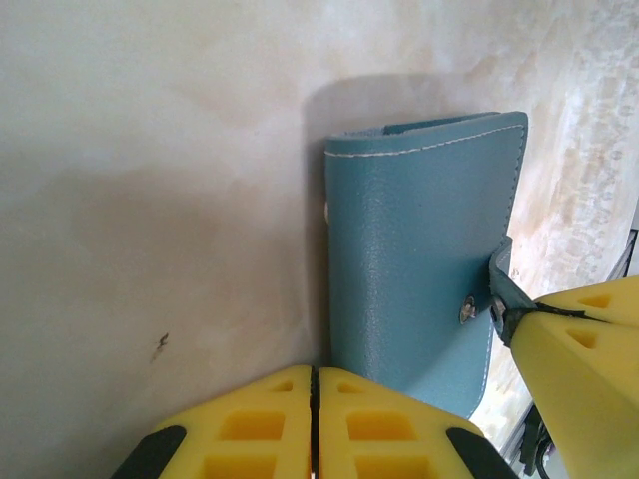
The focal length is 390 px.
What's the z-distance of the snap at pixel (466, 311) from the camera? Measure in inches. Roughly 4.7 in.
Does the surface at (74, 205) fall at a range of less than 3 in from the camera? yes
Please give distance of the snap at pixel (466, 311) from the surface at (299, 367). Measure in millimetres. About 59 mm, straight-line.
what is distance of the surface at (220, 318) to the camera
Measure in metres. The camera is 0.073 m from the surface at (220, 318).
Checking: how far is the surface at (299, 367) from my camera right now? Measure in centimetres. 8.8 cm, roughly.
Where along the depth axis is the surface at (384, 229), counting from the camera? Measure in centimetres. Roughly 7.9 cm from the viewpoint.
